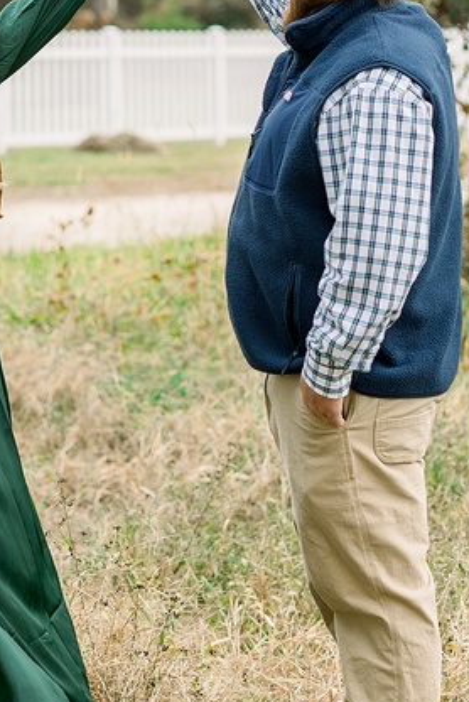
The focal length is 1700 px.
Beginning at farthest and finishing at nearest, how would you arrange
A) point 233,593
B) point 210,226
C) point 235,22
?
point 235,22 > point 210,226 > point 233,593

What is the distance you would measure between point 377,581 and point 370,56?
980 millimetres

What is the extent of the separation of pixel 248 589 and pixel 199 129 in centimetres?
1671

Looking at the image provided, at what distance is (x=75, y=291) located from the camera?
26.6ft

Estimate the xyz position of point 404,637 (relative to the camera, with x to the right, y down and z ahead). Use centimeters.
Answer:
(32, 54, 329)

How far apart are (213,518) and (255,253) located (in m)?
1.92

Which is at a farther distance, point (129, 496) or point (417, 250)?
point (129, 496)

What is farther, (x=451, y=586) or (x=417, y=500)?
(x=451, y=586)

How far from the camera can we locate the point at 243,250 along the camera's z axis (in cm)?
327

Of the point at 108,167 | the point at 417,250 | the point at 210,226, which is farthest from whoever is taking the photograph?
the point at 108,167

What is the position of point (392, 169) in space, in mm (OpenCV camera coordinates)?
(278, -320, 3009)

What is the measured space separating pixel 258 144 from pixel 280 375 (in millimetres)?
448

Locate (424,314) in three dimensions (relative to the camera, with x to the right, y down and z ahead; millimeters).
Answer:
(351, -69, 3192)

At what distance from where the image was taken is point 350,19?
10.4 feet

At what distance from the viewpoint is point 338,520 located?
127 inches

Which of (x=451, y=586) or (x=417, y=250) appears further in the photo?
(x=451, y=586)

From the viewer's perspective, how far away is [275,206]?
10.5ft

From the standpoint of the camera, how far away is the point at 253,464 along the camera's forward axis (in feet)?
17.9

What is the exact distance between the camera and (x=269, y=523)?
4.99 meters

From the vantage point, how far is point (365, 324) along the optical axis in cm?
301

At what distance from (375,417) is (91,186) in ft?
39.6

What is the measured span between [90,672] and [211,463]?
1.66 meters

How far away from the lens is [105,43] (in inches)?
799
